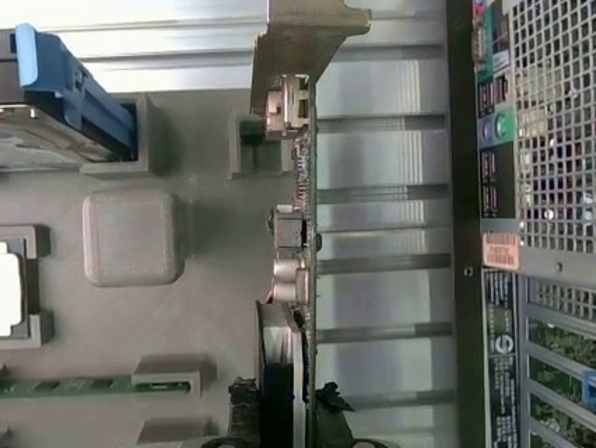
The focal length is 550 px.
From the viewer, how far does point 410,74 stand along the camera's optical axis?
31.9 centimetres

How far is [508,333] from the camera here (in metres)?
0.307

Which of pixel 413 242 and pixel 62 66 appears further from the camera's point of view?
pixel 413 242

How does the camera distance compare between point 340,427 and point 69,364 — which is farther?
point 69,364

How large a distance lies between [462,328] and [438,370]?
3.3cm

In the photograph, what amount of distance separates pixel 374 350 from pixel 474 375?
5.6 centimetres

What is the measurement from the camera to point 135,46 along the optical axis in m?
0.305

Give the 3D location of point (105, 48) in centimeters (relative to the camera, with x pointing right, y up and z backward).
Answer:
(-10.8, 9.8, -30.3)

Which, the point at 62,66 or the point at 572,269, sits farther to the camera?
the point at 572,269

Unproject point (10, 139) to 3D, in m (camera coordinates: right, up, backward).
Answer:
(-0.103, 0.030, -0.191)

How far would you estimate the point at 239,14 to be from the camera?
310mm

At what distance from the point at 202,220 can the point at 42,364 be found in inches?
4.67

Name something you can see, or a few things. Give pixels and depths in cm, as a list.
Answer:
- gpu (297, 245): 15.4 cm

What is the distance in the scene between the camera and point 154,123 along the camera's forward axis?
283 mm

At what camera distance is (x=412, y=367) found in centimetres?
32.2

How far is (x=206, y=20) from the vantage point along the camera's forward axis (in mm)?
309

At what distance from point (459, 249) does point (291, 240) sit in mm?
176

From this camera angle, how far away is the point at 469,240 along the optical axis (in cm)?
30.5
